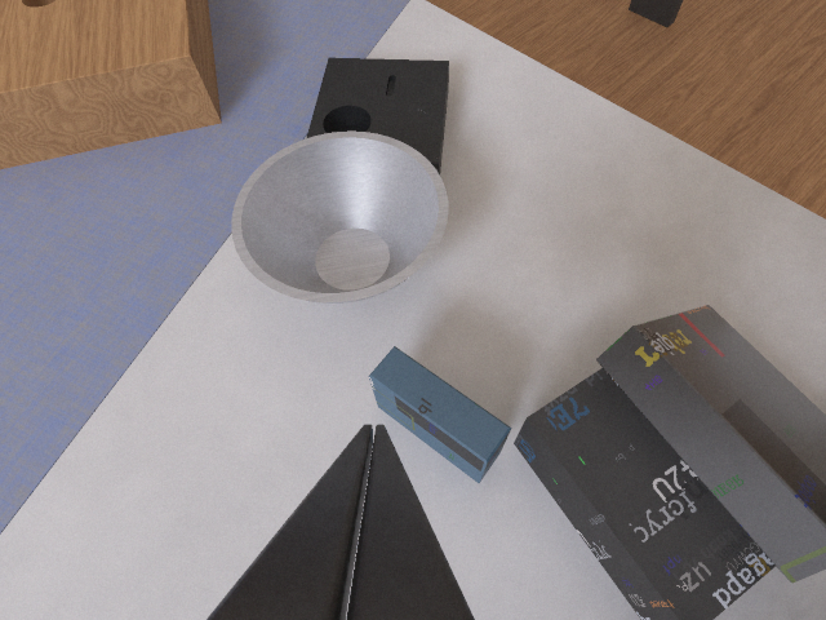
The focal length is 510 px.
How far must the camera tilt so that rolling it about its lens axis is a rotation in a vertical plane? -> roughly 61°
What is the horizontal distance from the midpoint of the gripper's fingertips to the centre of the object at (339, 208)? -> roughly 4 inches
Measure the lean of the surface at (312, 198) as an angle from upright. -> roughly 34°
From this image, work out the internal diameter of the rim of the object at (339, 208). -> roughly 3 inches
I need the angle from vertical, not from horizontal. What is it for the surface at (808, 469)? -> roughly 53°
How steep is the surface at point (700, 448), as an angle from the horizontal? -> roughly 53°
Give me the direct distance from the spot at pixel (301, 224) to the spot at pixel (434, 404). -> roughly 5 inches
